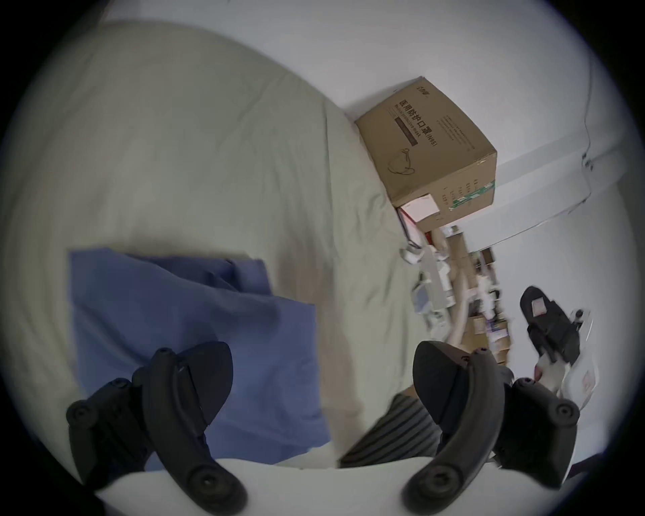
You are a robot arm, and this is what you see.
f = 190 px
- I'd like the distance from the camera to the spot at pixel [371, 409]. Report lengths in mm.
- Close to 253 mm.
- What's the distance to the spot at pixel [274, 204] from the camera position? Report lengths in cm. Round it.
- Approximately 25 cm.
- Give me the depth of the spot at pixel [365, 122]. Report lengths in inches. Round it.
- I'd say 34 in.
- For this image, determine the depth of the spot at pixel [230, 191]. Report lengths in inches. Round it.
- The camera is 8 in from the spot at pixel [230, 191].
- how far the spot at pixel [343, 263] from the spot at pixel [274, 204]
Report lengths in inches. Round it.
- 6 in
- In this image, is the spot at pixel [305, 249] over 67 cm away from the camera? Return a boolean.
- false
